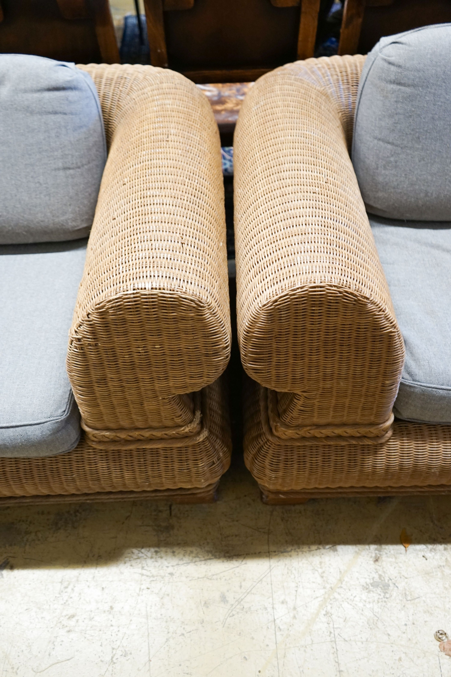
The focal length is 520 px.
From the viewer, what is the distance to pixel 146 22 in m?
1.25

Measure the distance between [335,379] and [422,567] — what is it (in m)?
0.51

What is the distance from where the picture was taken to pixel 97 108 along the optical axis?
109 cm

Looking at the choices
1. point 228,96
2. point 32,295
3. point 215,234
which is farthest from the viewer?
point 228,96

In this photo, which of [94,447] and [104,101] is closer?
[94,447]

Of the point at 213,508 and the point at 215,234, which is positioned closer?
the point at 215,234

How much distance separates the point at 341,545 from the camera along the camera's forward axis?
110 centimetres

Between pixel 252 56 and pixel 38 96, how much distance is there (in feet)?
1.98

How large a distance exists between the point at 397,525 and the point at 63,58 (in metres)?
1.38

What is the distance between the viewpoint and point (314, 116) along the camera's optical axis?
1.04m

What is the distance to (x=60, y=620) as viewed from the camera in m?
1.01

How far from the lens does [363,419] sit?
0.91 m

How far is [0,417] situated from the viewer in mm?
865

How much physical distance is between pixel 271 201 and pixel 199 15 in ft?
2.27

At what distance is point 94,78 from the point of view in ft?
3.79

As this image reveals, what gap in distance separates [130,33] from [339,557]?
150 cm

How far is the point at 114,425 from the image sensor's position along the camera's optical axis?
90cm

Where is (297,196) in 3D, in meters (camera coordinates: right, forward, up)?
(0.12, 0.86, 0.23)

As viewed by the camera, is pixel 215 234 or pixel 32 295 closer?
pixel 215 234

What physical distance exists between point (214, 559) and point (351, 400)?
474 mm

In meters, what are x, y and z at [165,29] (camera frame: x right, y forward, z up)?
(-0.15, 1.28, 0.76)

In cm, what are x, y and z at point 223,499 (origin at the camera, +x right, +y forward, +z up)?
(-1, 117, -36)

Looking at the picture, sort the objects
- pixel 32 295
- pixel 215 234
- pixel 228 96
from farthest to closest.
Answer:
pixel 228 96 → pixel 32 295 → pixel 215 234
